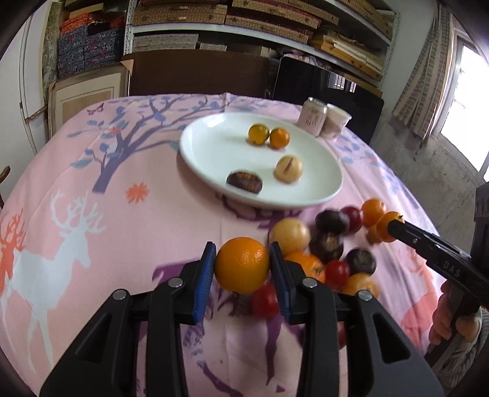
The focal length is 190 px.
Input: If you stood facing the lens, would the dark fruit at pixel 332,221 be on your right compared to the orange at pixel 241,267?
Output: No
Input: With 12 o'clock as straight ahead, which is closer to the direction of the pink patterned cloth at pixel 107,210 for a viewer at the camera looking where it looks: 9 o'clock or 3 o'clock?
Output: 9 o'clock
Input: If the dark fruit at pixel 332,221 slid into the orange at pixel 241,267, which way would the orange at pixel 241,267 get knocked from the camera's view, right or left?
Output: Left
